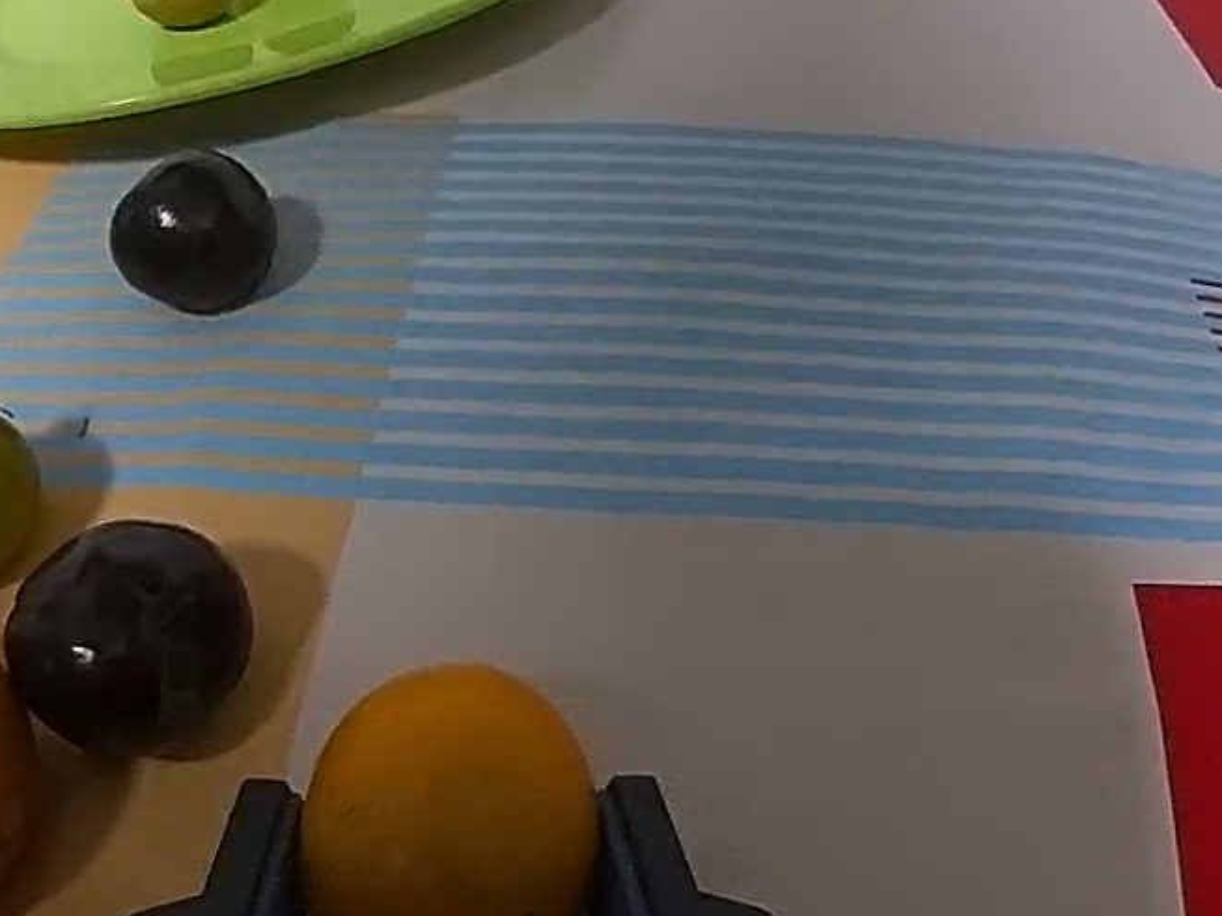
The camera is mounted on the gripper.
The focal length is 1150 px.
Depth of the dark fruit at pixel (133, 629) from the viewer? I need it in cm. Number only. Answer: 12.5
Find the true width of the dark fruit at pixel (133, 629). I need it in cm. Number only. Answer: 2.9
